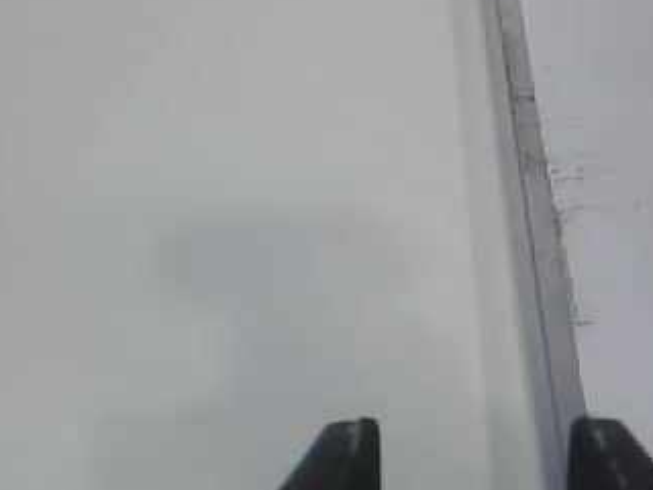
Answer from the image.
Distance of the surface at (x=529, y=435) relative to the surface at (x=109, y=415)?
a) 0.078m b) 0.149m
b) 0.149m
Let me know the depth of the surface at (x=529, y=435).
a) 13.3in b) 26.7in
a) 13.3in
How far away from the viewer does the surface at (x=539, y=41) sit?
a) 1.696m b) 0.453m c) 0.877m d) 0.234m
b) 0.453m
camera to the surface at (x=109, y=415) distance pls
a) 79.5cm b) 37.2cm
b) 37.2cm
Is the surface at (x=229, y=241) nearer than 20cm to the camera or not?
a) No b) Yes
a) No
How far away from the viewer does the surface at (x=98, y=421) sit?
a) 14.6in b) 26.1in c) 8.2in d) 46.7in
a) 14.6in
